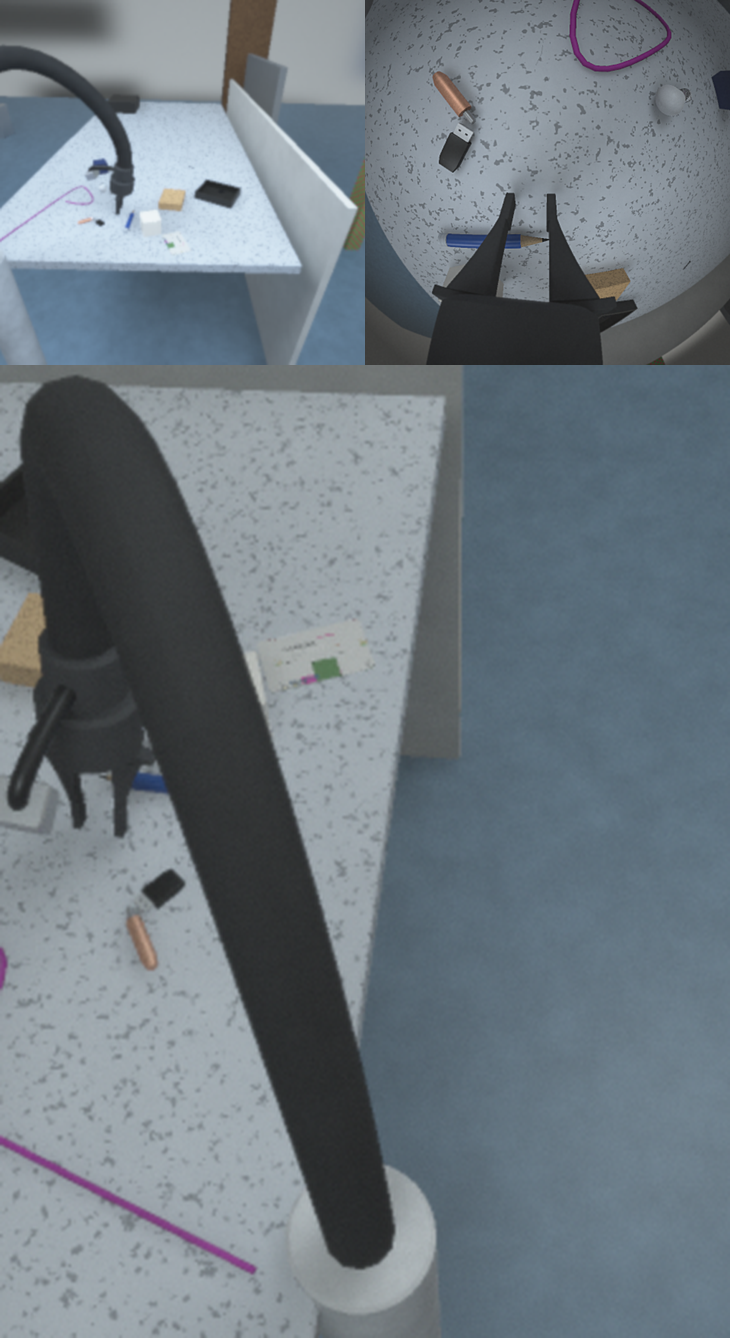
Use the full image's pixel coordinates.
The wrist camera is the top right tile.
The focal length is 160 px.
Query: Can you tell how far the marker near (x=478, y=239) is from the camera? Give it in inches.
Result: Looks like 5.3 inches.
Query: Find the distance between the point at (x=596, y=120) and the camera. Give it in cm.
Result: Somewhere near 11.9 centimetres.
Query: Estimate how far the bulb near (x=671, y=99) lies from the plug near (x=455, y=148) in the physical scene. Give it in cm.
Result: Around 17.3 centimetres.
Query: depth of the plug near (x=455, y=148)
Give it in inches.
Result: 4.2 inches from the camera.
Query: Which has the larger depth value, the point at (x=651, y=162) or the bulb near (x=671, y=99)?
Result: The more distant is the point at (x=651, y=162).
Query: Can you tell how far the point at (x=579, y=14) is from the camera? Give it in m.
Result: Around 0.082 metres.
